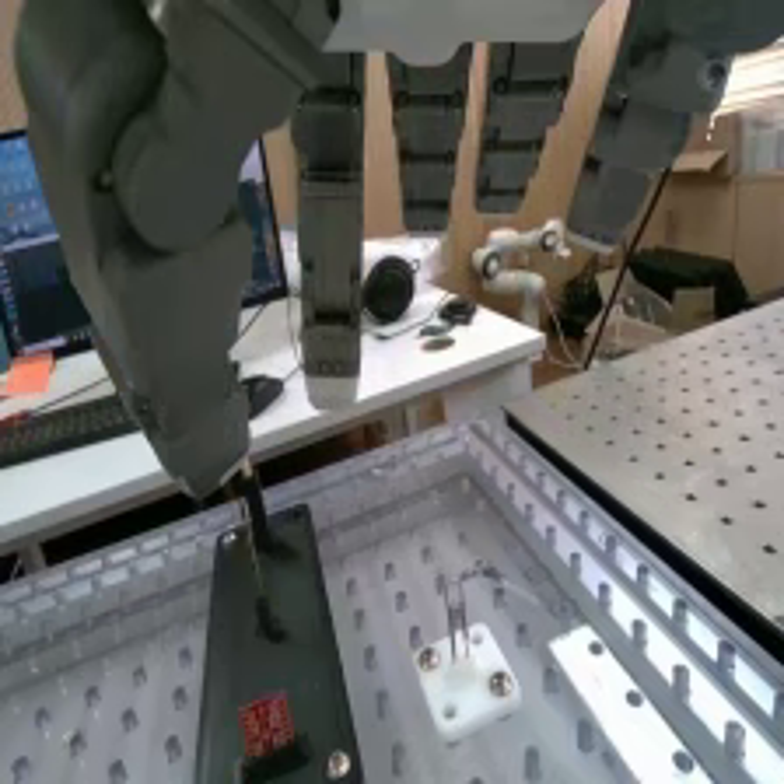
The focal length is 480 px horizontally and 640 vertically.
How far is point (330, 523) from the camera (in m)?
0.352
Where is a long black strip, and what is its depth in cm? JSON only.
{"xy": [267, 631], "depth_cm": 26.4}
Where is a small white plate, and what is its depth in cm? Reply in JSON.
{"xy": [470, 701], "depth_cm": 20.9}
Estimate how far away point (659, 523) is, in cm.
28.9
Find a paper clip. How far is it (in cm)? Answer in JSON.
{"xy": [460, 617], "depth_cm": 25.7}
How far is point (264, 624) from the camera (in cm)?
26.2
